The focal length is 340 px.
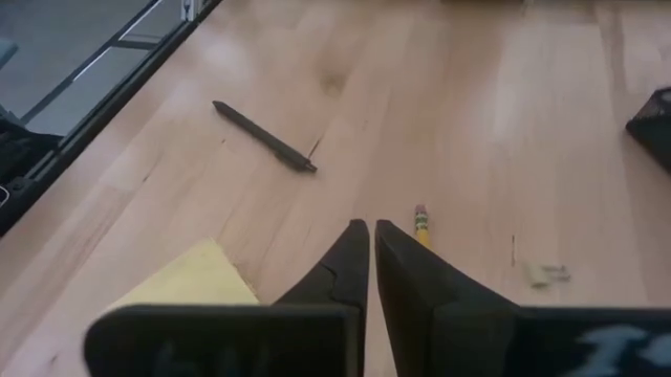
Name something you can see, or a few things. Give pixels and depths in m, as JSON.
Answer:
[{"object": "wooden pencil", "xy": [421, 224], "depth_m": 0.248}]

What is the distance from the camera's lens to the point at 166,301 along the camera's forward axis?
0.201 m

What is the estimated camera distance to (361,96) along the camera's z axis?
1.105 ft

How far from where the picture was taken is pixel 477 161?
0.908 feet

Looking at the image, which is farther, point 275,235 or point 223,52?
point 223,52

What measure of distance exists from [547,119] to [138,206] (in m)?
0.357

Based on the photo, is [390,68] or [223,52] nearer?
[390,68]

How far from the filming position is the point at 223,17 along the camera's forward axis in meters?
0.464

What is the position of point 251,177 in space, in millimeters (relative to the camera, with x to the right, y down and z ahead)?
(-71, -9, 294)

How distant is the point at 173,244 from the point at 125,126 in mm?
169

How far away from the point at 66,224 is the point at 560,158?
40.9cm

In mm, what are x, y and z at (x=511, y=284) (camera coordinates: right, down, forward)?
(114, 62, 219)

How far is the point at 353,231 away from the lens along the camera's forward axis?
0.097m

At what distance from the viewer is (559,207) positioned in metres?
0.246

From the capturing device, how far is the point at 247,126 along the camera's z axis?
0.322 metres

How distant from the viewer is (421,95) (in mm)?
328

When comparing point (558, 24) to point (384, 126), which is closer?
point (384, 126)

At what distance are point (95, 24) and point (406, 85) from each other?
2.663 meters
